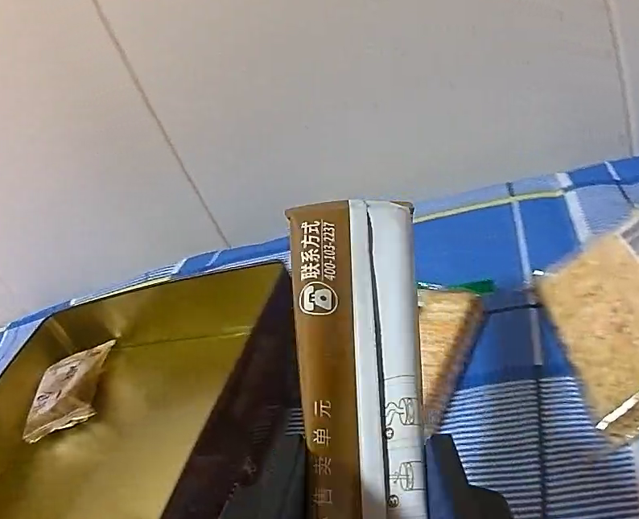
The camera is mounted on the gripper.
[request] What's the depth to pixel x=186, y=256? Tell me briefly.
[reply] From the lens, pixel x=186, y=256 is about 519 millimeters away.
[request] distance camera pixel x=17, y=322
Tell me briefly.
[reply] The picture puts pixel x=17, y=322 at a depth of 600 millimeters.
[request] Which object lies further away from the lens, pixel x=70, y=110 or pixel x=356, y=92? Answer in a sentence.
[reply] In terms of distance to the camera, between pixel x=70, y=110 and pixel x=356, y=92 the larger belongs to pixel x=70, y=110.
[request] what is distance between pixel x=27, y=294 and pixel x=356, y=92
Tell me briefly.
[reply] Going straight from pixel x=27, y=294 to pixel x=356, y=92 covers 537 millimeters.
[request] What is the range offset of pixel x=27, y=294 behind pixel x=52, y=62? Answer in a sentence.
[reply] The depth of pixel x=27, y=294 exceeds that of pixel x=52, y=62 by 207 millimeters.
